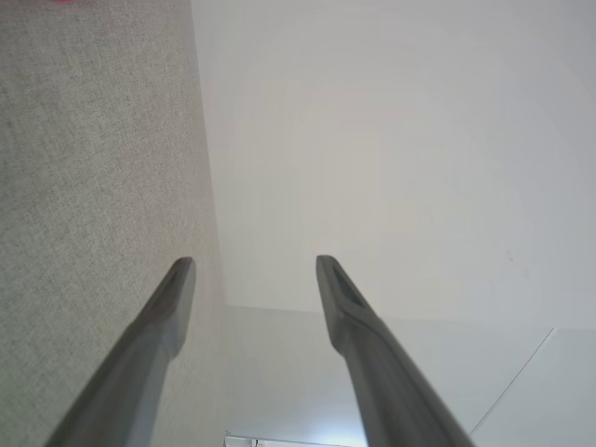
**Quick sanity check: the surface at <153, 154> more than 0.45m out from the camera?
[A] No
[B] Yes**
[A] No

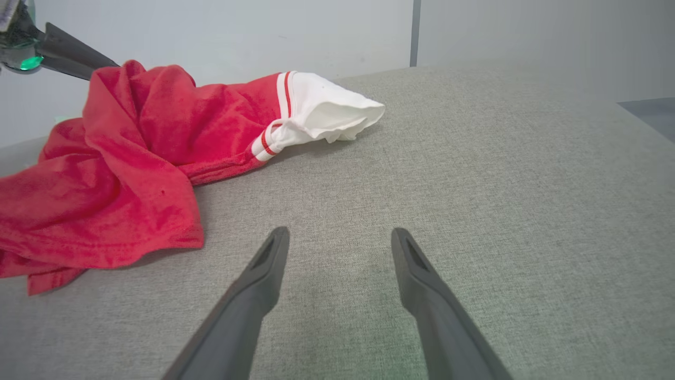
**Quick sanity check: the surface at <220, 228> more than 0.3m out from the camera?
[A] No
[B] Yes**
[A] No

